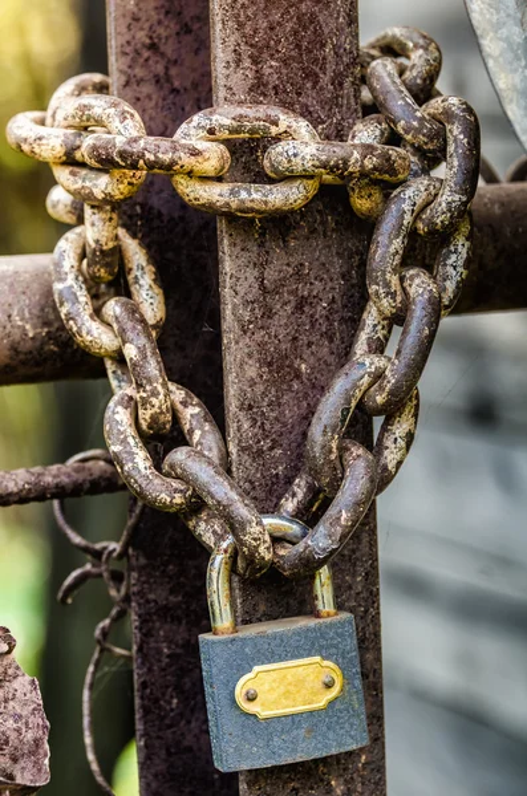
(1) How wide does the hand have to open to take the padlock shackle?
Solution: 3.9 cm.
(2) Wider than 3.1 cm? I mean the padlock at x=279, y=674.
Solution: Yes.
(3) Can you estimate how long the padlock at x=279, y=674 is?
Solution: 7.8 cm.
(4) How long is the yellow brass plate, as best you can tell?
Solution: 3.4 cm.
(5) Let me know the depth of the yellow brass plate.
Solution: 50.4 cm.
